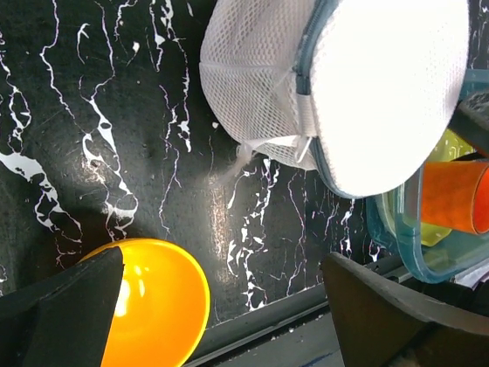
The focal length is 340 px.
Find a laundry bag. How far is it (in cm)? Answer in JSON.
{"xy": [342, 89], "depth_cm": 18.7}
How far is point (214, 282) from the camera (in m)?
0.335
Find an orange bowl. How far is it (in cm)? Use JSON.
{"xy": [160, 319], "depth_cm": 27.4}
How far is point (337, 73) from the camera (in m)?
0.181
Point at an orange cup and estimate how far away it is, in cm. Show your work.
Position in the image: (463, 198)
Opposite edges: (461, 231), (465, 162)
Size in the image = √((465 - 461)² + (231 - 162)²) = 69 px
True size ≈ 8.4 cm
Distance from the camera = focal length · true size / size in the image = 340 · 8.4 / 69 = 41.4 cm
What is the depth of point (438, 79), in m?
0.227
